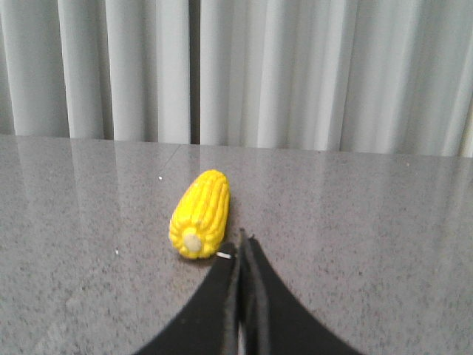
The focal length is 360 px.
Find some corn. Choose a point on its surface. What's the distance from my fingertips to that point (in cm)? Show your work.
Where the fingertips would meet: pixel (243, 268), depth ≈ 11.7 cm
Corn: pixel (197, 223), depth ≈ 31.1 cm
Ahead = object depth − fingertip depth = 31.1 − 11.7 = 19.4 cm
Right of the fingertips ≈ -3.4 cm
Down from the fingertips ≈ 1.5 cm
Straight-line distance = √(ahead² + right² + down²) = √(19.4² + (-3.4)² + 1.5²) = 19.8 cm
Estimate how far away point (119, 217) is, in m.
0.409
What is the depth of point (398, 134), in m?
0.708
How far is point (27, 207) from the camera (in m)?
0.421
